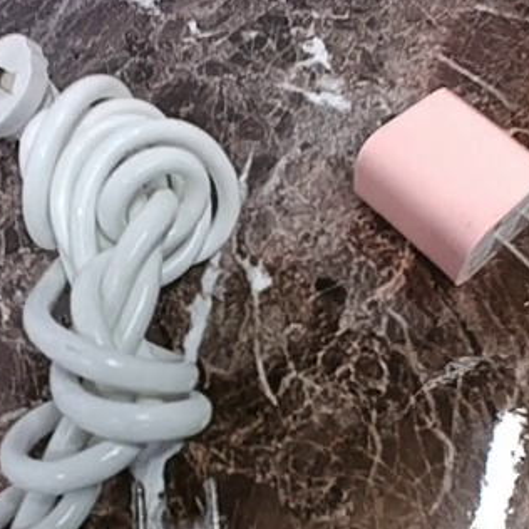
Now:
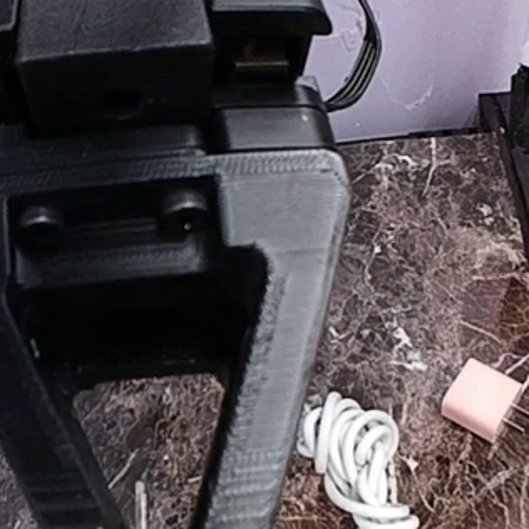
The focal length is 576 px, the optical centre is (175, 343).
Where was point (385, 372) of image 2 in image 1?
[264, 98]
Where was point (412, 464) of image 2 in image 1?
[259, 280]
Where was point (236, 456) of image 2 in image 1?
moved
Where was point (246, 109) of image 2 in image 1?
moved
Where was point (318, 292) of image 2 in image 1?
moved
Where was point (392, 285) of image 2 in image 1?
out of view
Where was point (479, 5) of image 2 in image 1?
out of view
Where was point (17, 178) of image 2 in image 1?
moved
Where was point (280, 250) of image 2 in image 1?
out of view
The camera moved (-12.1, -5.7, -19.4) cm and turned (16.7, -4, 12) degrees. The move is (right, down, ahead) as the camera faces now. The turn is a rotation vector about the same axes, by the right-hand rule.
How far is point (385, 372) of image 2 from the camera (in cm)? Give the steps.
Same point in image 1: (264, 98)
Lens distortion: too large to triangulate
Depth by eye ≈ 40.1 cm
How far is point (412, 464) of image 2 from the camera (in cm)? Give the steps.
Same point in image 1: (259, 280)
Lens distortion: too large to triangulate
Depth by eye ≈ 35.3 cm
